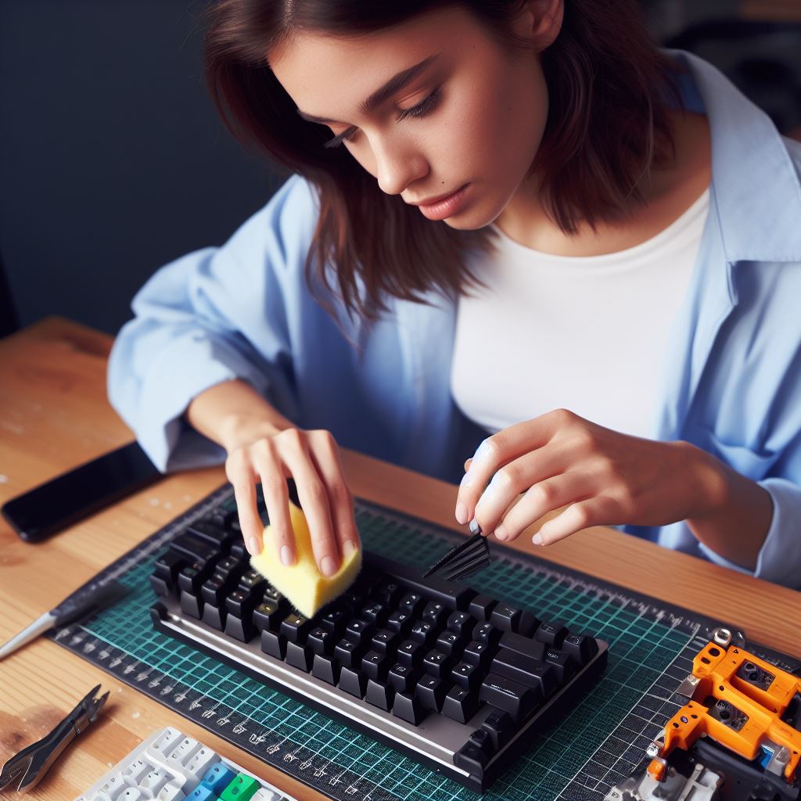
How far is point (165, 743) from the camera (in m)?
0.701
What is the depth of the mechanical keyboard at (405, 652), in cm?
74.7
